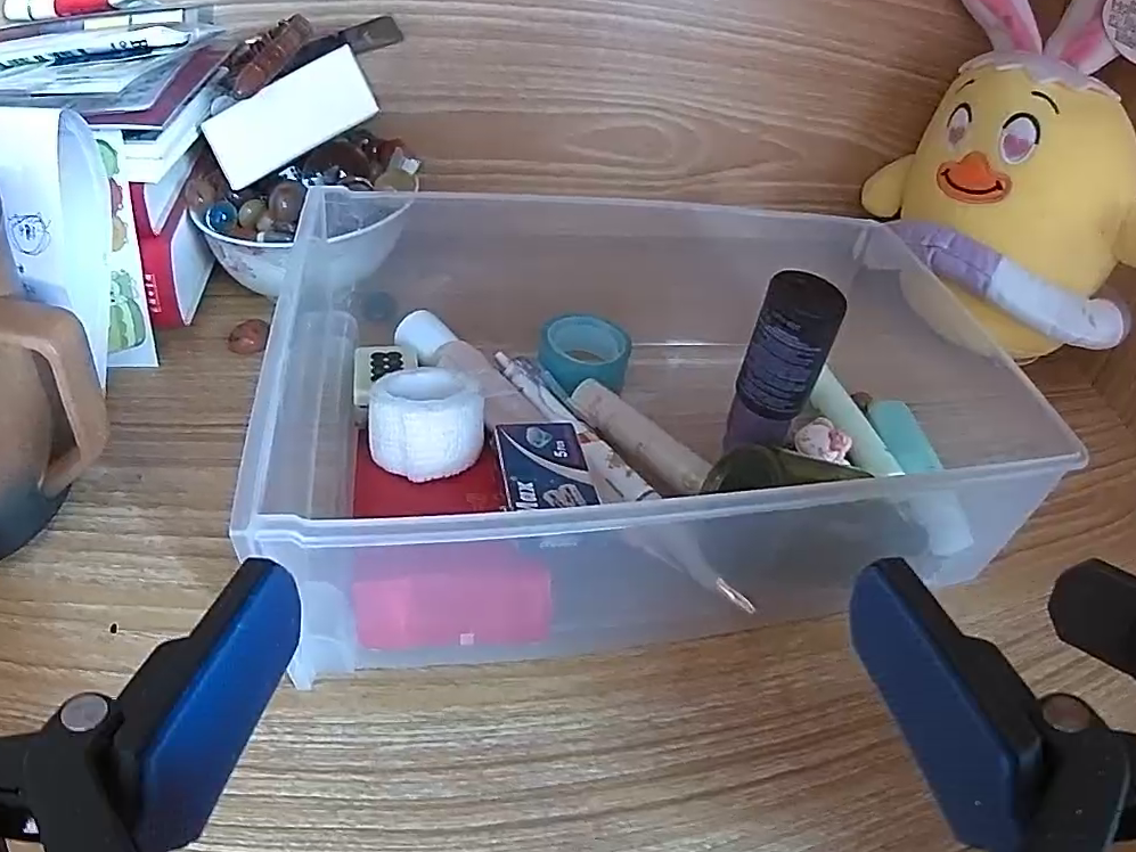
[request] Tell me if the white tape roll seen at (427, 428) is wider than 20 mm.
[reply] Yes.
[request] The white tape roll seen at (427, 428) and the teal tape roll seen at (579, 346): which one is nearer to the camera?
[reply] white tape roll
